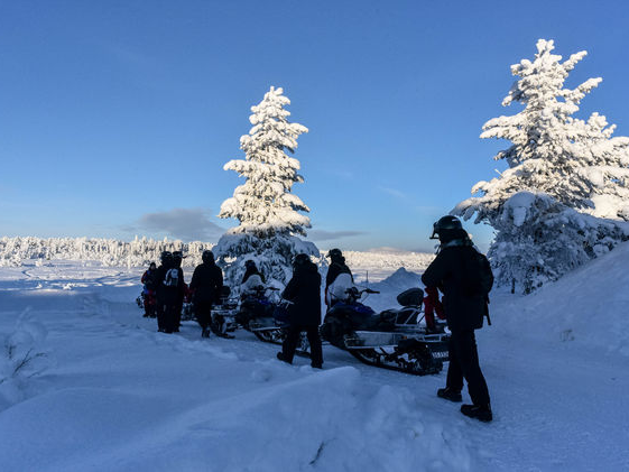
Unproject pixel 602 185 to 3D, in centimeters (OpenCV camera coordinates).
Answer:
(1075, -188, 1421)

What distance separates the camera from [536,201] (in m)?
14.5

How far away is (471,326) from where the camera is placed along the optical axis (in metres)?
4.12

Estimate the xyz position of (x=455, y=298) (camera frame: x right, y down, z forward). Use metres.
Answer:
(1.54, 0.69, 4.18)

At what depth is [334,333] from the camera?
7.12 m

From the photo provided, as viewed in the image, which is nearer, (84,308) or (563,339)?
(563,339)

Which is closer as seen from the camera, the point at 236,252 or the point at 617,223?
the point at 617,223

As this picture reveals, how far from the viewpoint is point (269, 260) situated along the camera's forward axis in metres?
18.5

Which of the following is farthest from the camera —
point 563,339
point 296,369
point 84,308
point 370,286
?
point 370,286

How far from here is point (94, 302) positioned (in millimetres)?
22248

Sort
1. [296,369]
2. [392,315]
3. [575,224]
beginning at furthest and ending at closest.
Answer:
[575,224]
[392,315]
[296,369]

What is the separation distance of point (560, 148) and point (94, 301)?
81.7ft

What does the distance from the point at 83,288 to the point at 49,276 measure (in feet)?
89.7

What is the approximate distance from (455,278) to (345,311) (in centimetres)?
337

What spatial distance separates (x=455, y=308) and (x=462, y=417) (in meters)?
1.10

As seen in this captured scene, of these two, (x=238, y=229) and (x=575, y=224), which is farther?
(x=238, y=229)

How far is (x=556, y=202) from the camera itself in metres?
14.8

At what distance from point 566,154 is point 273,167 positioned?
13.0 meters

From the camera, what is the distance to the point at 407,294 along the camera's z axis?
6.74 m

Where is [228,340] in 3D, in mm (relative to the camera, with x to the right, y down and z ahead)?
(-2123, 2564, 9503)

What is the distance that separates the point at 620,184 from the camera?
84.7 ft

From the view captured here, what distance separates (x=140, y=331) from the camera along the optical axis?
10143mm

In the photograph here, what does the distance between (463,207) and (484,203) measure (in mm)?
855
